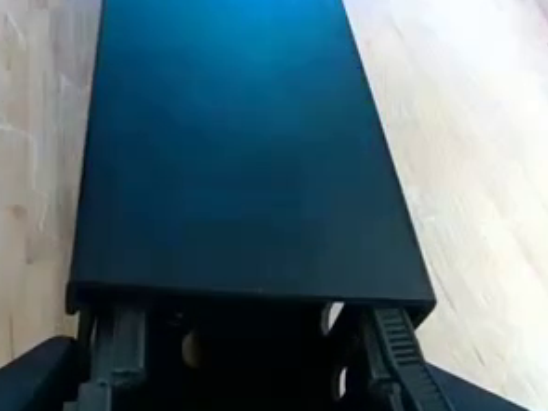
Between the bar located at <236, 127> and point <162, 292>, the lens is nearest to point <162, 292>.
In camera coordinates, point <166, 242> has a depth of 0.089 m.
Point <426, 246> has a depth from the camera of 0.169 m.
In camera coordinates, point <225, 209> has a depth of 0.096 m.
